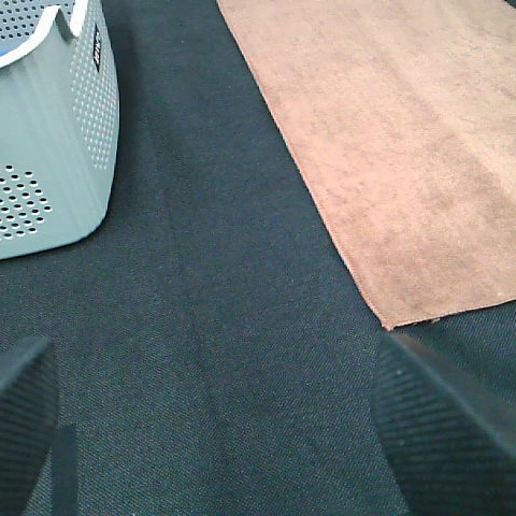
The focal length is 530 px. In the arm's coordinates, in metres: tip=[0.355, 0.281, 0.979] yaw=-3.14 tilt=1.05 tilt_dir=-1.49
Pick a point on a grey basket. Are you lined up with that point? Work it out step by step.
Grey basket: pixel (30, 115)
Going straight down, the gripper lands: below the image
Offset right in the image ≈ -0.138 m
Offset up in the image ≈ 0.241 m
Image right, in the arm's axes = (cos(yaw), sin(yaw)) = (cos(-3.14), sin(-3.14)) = (-1.000, -0.002)
Image up, in the arm's axes = (-sin(yaw), cos(yaw)) = (0.002, -1.000)
Move = offset right × image right + offset up × image up = -0.138 × (-1.000, -0.002) + 0.241 × (0.002, -1.000) = (0.138, -0.241) m
New position = tip + move = (0.355, 0.281) + (0.138, -0.241) = (0.493, 0.040) m
Distance to move = √(0.138² + (-0.241)²) = 0.278 m
Lined up (within 0.02 m)? 0.278 ≥ 0.02, so no
